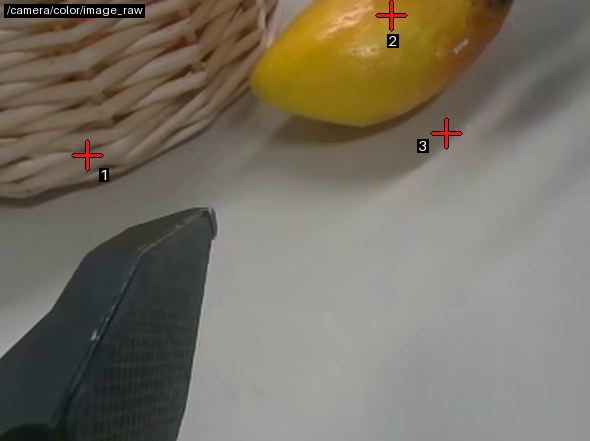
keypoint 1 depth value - 22.1 centimetres.
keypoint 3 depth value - 24.5 centimetres.
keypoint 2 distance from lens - 21.4 centimetres.
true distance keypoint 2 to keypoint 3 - 5.4 centimetres.
